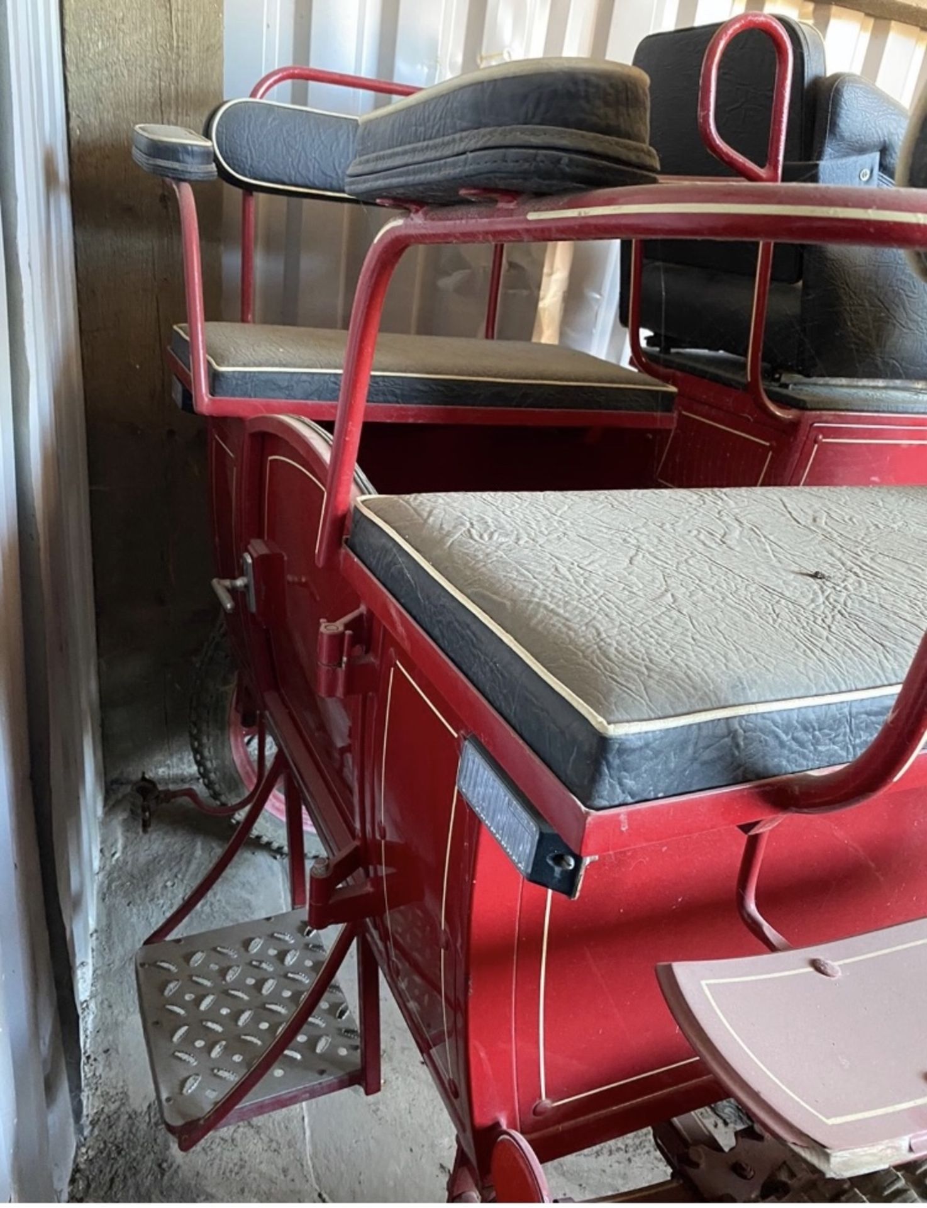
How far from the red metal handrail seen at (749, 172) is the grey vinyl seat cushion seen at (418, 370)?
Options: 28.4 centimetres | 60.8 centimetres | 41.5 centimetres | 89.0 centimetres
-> 60.8 centimetres
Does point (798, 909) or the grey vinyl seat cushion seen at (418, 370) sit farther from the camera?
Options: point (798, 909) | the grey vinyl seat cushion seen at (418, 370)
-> the grey vinyl seat cushion seen at (418, 370)
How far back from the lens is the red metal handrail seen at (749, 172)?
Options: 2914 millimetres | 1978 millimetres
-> 1978 millimetres
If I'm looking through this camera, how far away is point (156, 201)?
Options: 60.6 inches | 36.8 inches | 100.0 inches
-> 100.0 inches
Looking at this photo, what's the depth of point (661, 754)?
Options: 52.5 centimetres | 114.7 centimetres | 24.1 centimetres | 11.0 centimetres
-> 114.7 centimetres
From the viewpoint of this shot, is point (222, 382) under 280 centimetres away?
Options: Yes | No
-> Yes
